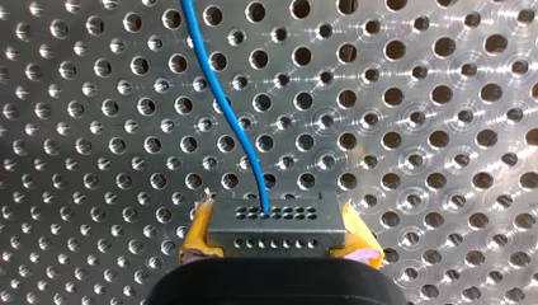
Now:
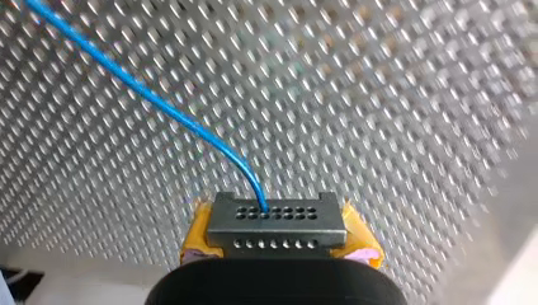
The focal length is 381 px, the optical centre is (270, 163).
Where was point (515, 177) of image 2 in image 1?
out of view
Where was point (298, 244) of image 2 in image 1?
moved
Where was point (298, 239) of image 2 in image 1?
moved
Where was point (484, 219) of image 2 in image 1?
out of view
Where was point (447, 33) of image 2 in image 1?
out of view
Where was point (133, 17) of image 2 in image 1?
out of view
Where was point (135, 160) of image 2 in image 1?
out of view
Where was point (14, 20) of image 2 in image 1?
out of view
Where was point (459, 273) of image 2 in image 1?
out of view
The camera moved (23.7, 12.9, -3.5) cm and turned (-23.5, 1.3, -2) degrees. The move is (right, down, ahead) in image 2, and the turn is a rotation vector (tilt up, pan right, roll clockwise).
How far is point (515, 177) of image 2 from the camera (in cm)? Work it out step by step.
In image 1: out of view, so can't triangulate
Estimated depth ≈ 29.7 cm
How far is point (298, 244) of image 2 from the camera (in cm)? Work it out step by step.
In image 1: it moved, so can't triangulate
Estimated depth ≈ 11.4 cm
